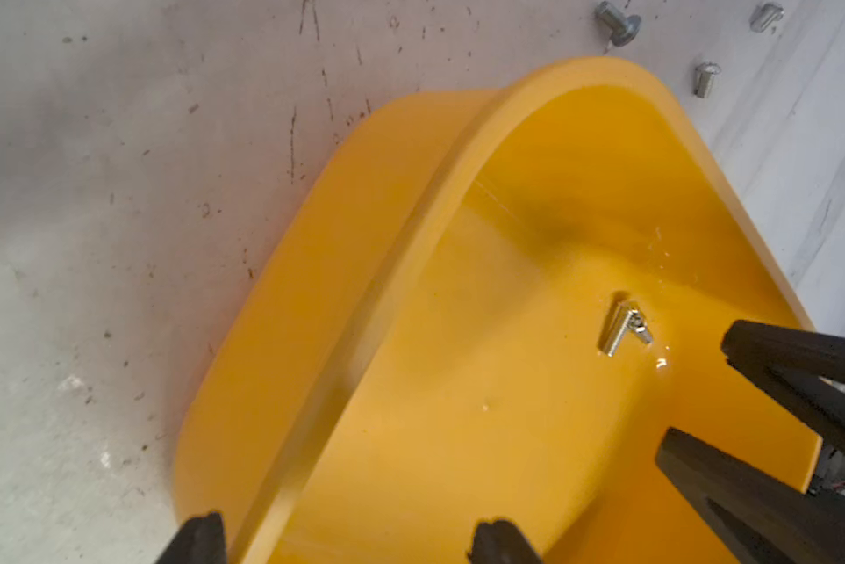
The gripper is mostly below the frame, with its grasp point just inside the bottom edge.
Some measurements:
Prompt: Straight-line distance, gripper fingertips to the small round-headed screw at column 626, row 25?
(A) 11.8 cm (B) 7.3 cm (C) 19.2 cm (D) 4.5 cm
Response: C

